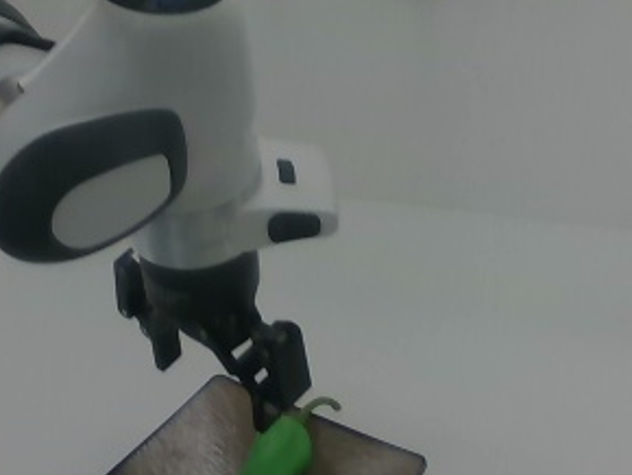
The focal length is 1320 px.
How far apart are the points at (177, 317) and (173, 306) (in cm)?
1.0
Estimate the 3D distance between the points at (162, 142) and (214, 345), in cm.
20.7
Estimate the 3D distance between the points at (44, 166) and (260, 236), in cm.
16.8
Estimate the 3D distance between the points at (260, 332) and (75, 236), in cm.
19.0
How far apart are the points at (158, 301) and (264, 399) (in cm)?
10.2
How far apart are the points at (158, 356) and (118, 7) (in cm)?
33.4
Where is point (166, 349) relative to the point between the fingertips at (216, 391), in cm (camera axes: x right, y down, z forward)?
-3.6, -2.8, 0.8
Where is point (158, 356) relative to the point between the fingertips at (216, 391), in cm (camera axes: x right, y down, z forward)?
-4.1, -2.4, 0.4
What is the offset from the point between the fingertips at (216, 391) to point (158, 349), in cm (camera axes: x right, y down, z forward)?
-4.1, -2.9, -0.1
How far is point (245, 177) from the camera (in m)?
0.752
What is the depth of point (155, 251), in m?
0.772
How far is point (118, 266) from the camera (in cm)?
88.4
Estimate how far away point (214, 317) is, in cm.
81.7
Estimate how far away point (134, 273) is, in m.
0.885
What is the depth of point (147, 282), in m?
0.817
